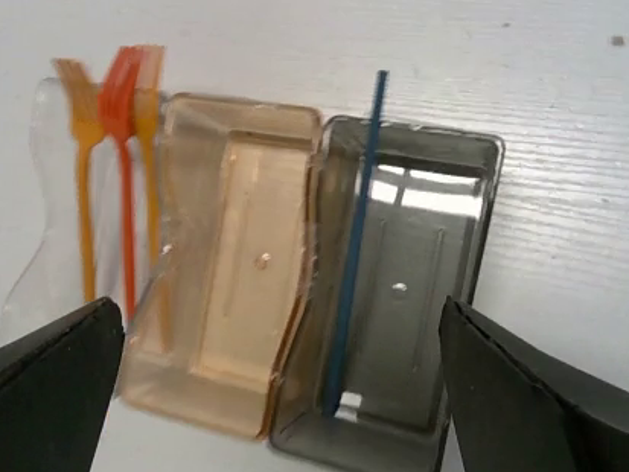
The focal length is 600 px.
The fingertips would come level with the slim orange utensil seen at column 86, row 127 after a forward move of 17.1 cm.
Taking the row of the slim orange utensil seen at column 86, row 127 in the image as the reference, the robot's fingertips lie below it.
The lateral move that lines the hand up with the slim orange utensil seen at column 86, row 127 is 11.3 cm to the left.
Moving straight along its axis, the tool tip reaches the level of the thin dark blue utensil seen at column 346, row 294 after 11.2 cm.
